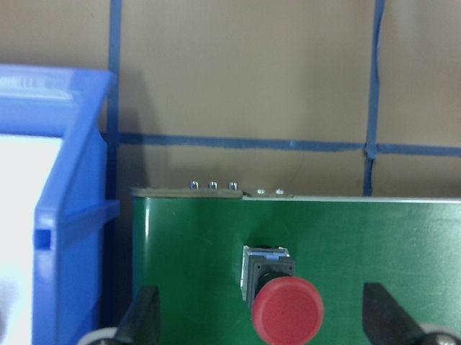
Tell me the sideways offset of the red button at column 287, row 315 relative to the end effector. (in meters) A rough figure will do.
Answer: right by 0.02 meters
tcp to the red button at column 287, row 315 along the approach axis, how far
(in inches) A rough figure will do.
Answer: 1 inch
